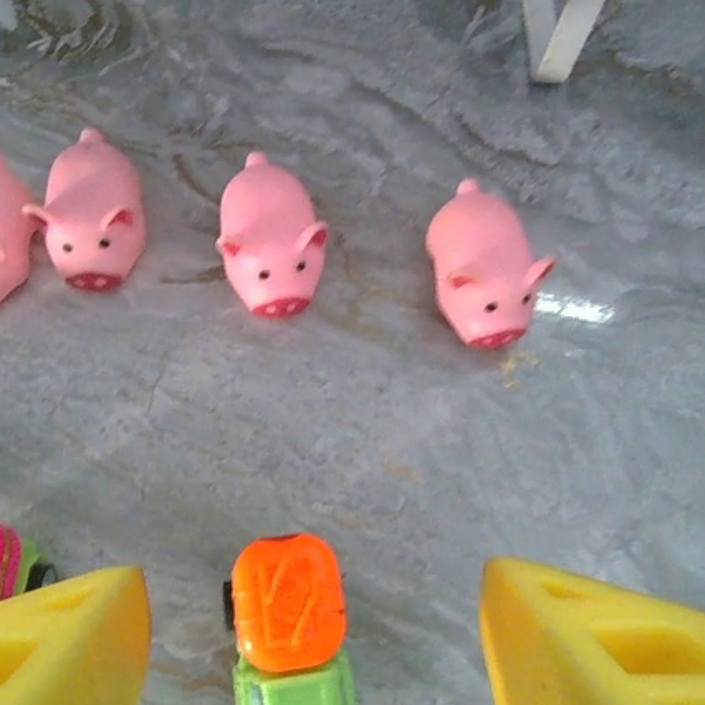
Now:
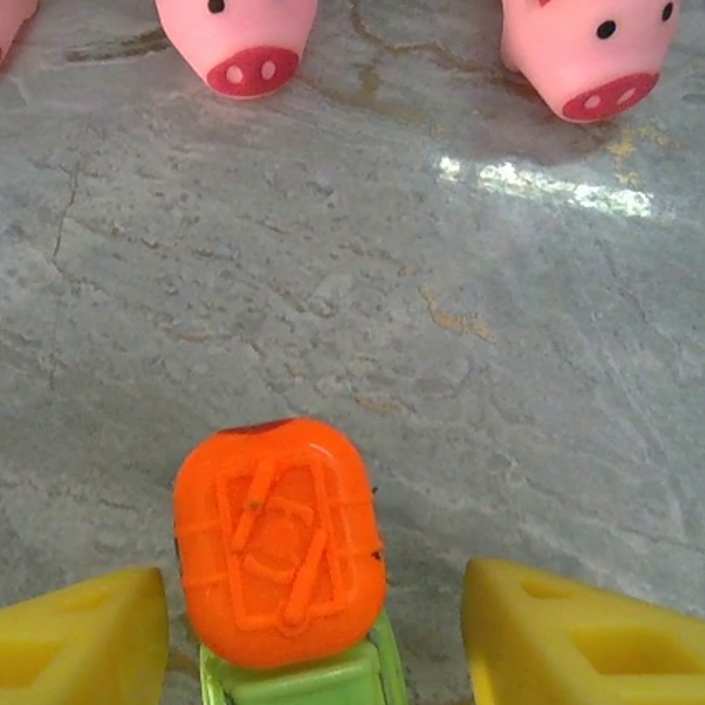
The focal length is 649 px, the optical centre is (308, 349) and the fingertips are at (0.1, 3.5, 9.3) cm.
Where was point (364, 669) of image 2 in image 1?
[331, 676]
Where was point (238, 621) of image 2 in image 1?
[265, 644]
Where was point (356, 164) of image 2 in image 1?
[342, 365]
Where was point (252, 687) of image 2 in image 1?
[270, 682]
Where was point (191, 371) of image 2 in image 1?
[232, 494]
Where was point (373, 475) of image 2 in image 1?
[343, 567]
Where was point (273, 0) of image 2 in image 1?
[298, 273]
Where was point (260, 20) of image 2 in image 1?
[289, 284]
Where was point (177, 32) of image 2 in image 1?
[238, 285]
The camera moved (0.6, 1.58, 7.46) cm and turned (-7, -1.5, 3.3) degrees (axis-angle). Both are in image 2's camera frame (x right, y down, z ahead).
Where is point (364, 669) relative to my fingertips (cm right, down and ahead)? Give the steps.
Same point in image 1: (331, 676)
Lens distortion: small
Corrected for the turn = (331, 676) rotated by (7, 1.5, -3.3) degrees = (362, 580)
Disparity in y = 580 - 669 = -89 px
Pixels from centre = 580 - 349 = 231 px
Depth = (focal length * move down - pixels from centre * move ahead) / disparity = (649 * 1.58 - 231 * 7.46) / (-89) = (1025.42 - 1723.26) / (-89) = -697.84 / (-89) = 7.8 cm
Right of the camera = (x - centre x) * depth / focal length = (364 - 308) * 7.8 / 649 = 0.7 cm
Down from the camera = (y - centre y) * depth / focal length = (669 - 349) * 7.8 / 649 = 3.8 cm
From the fingertips = (right, down, depth) - fingertips = (0.7, 3.8, 7.8) - (0.1, 3.5, 9.3) = (0.6, 0.3, -1.5) cm
Would closing now pinch that exact spot? yes
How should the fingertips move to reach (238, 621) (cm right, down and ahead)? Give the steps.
Same point in image 1: (265, 644)
Lens distortion: small
Corrected for the turn = (265, 644) rotated by (7, 1.5, -3.3) degrees = (298, 554)
Disparity in y = 554 - 621 = -67 px
Pixels from centre = 554 - 349 = 205 px
Depth = (focal length * move down - pixels from centre * move ahead) / disparity = (649 * 1.58 - 205 * 7.46) / (-67) = (1025.42 - 1529.3) / (-67) = -503.88 / (-67) = 7.5 cm
Right of the camera = (x - centre x) * depth / focal length = (238 - 308) * 7.5 / 649 = -0.8 cm
Down from the camera = (y - centre y) * depth / focal length = (621 - 349) * 7.5 / 649 = 3.1 cm
From the fingertips = (right, down, depth) - fingertips = (-0.8, 3.1, 7.5) - (0.1, 3.5, 9.3) = (-0.9, -0.4, -1.8) cm
Would closing now pinch that exact spot? maybe
